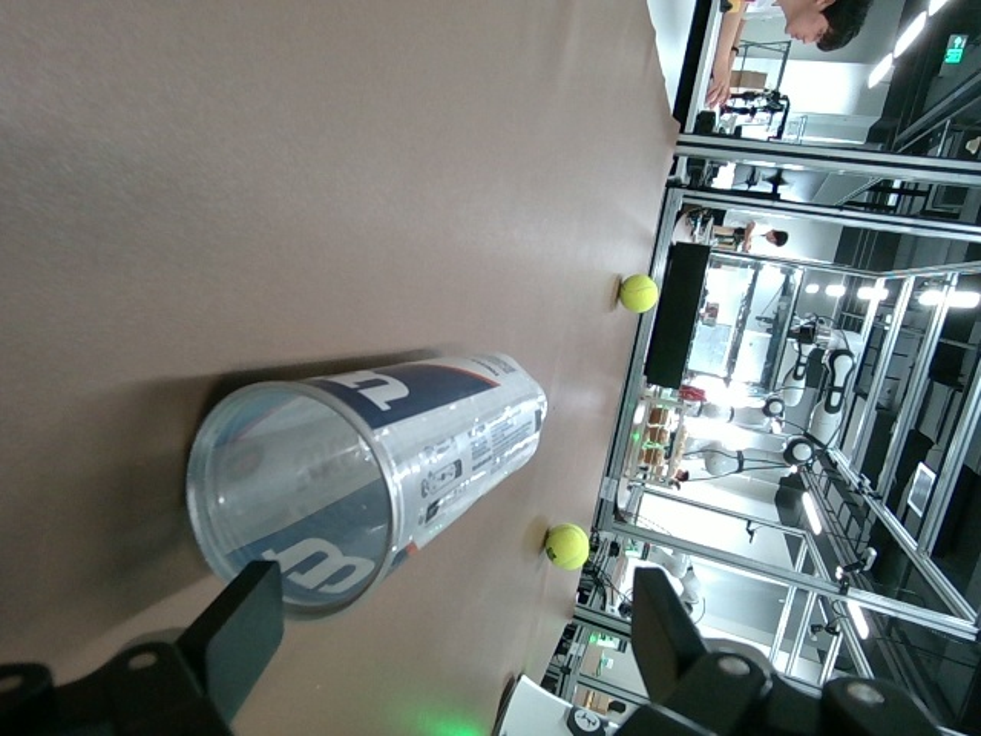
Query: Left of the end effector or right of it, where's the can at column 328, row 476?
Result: left
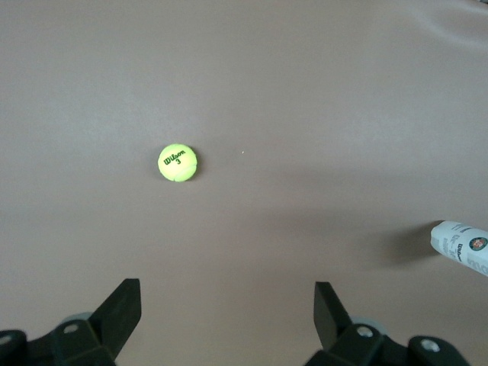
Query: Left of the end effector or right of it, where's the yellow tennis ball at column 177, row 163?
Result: left
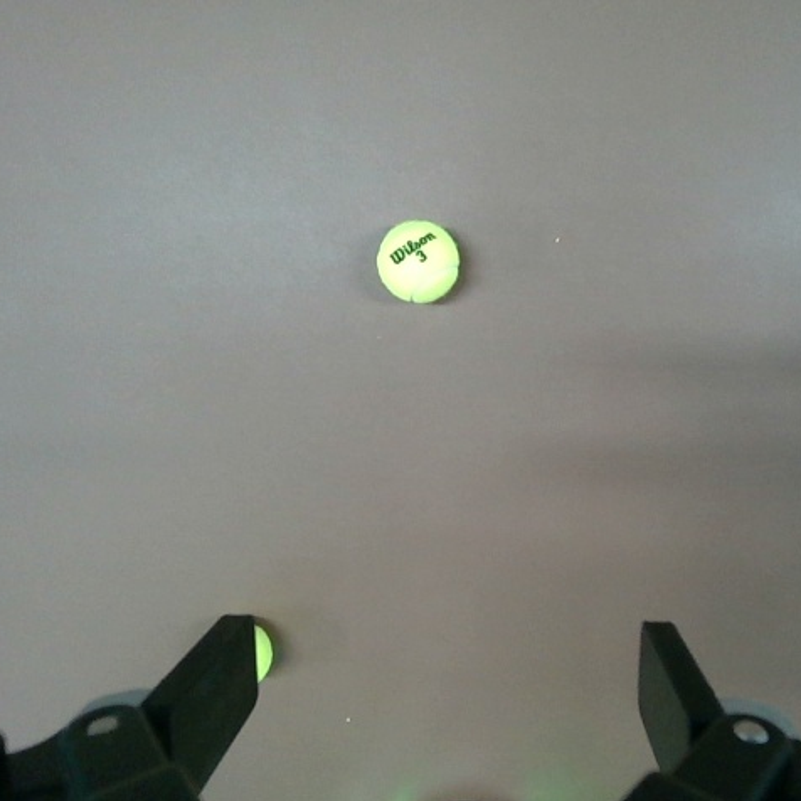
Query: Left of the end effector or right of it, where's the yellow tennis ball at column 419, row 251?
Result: left
